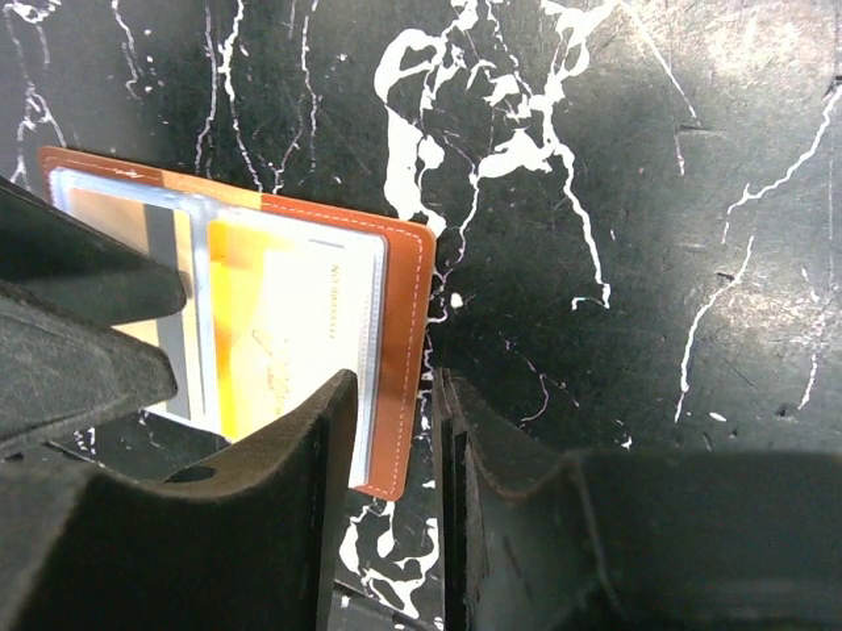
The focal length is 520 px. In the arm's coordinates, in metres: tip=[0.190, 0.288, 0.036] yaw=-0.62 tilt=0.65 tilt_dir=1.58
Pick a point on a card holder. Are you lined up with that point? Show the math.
Card holder: at (396, 342)
Spot straight below the gripper: (419, 353)
Error right in the picture ≈ -0.007 m
Error up in the picture ≈ 0.003 m
Picture right, in the arm's axes = (cos(yaw), sin(yaw)) = (cos(-0.62), sin(-0.62)) = (0.814, -0.581)
Picture up, in the arm's axes = (-sin(yaw), cos(yaw)) = (0.581, 0.814)
Move = error right × picture right + error up × picture up = -0.007 × (0.814, -0.581) + 0.003 × (0.581, 0.814) = (-0.004, 0.007) m
Goal = tip + move = (0.190, 0.288) + (-0.004, 0.007) = (0.186, 0.295) m
Length of the move = √((-0.004)² + 0.007²) = 0.008 m
Lined up (within 0.02 m)? 0.008 < 0.02, so yes
